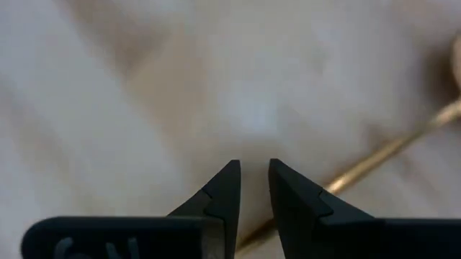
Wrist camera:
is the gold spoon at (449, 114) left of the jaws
No

